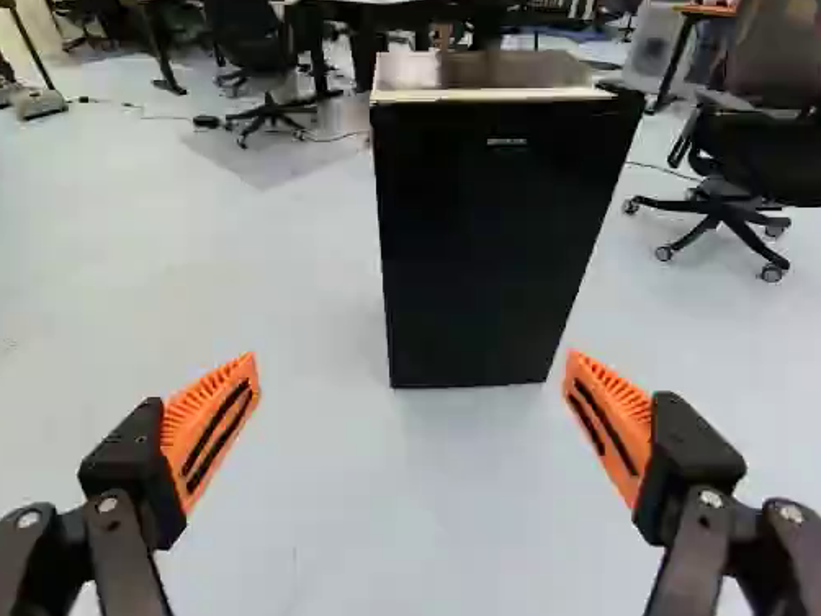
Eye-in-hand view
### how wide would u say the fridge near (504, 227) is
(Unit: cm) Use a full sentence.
The width of the fridge near (504, 227) is 44.6 cm.

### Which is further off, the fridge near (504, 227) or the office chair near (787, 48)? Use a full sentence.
Of the two, the fridge near (504, 227) and the office chair near (787, 48), the farther is the office chair.

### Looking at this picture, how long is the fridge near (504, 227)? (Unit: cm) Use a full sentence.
The overall length of the fridge near (504, 227) works out to 84.3 cm.

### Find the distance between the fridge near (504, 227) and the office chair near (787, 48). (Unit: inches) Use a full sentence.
The segment joining the fridge near (504, 227) and the office chair near (787, 48) has a length of 53.5 in.

